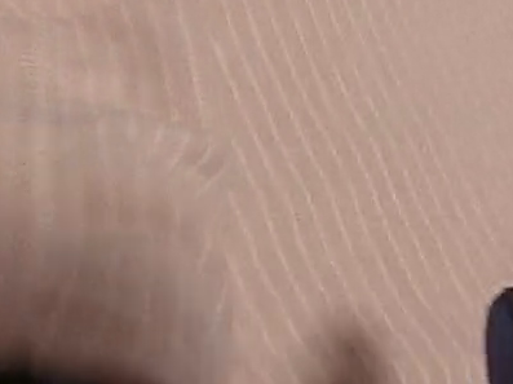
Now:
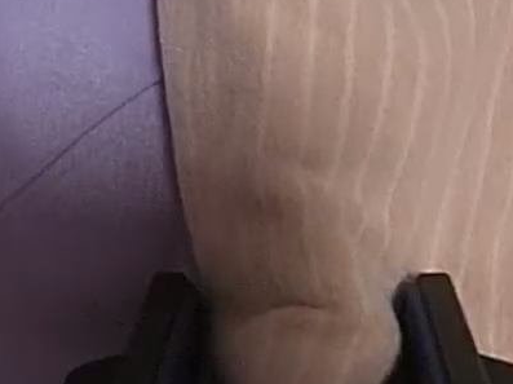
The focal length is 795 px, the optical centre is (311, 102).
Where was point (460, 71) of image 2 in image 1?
out of view
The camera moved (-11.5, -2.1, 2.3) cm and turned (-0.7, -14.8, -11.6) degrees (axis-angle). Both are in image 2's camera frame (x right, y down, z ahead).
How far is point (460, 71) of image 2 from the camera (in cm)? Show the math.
Same point in image 1: out of view, so can't triangulate
Depth by eye ~ 13.4 cm
